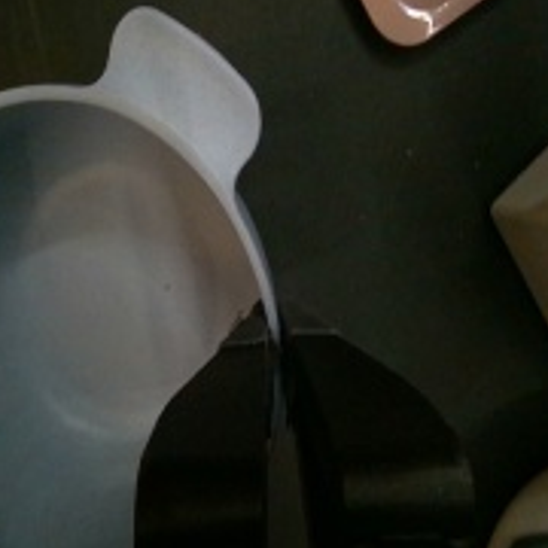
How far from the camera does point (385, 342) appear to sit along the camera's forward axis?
0.217 meters

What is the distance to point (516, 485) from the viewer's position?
9.10 inches

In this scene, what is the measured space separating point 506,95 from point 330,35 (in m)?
0.079

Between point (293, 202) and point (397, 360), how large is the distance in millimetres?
71

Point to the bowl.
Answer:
[59, 321]

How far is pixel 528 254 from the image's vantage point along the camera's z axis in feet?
0.639

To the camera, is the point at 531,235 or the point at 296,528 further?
the point at 296,528

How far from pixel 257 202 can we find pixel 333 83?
49mm

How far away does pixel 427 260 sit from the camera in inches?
8.42

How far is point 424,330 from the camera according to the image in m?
0.217

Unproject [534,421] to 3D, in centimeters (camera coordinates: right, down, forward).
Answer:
(12.1, 5.1, 22.7)

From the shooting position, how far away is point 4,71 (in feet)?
0.630

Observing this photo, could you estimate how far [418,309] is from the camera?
21.6 cm

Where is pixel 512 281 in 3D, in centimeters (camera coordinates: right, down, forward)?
(10.7, 0.3, 21.8)

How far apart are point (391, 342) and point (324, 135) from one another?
0.246 ft

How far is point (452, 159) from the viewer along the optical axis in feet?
0.686
